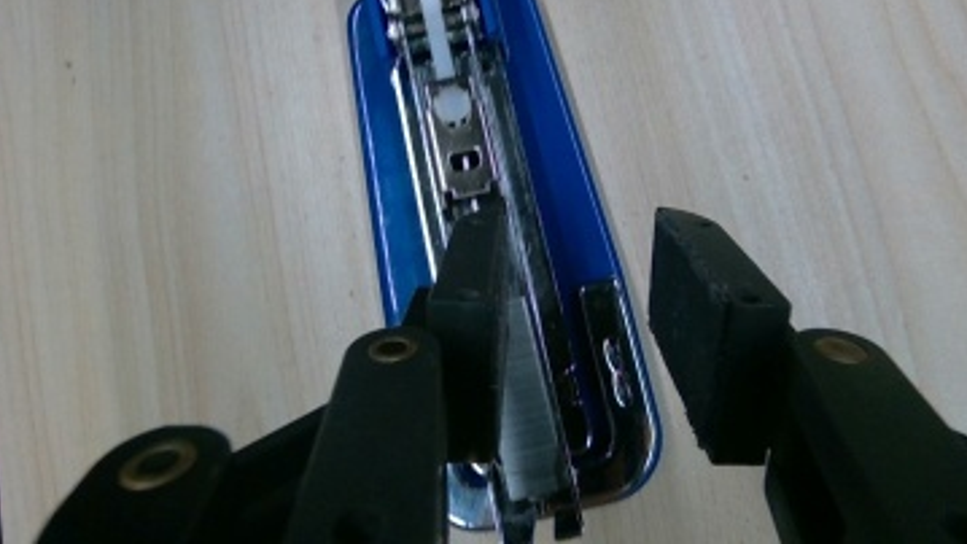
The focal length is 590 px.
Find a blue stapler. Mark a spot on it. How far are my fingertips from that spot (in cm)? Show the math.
Where the fingertips would meet: pixel (576, 254), depth ≈ 11.2 cm
Blue stapler: pixel (470, 133), depth ≈ 12.4 cm
Forward = object depth − fingertip depth = 12.4 − 11.2 = 1.2 cm
Right of the fingertips ≈ -2.1 cm
Down from the fingertips ≈ -2.5 cm
Straight-line distance = √(forward² + right² + down²) = √(1.2² + (-2.1)² + (-2.5)²) = 3.5 cm
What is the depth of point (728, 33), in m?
0.15
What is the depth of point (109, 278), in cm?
15.1
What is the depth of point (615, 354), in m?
0.13
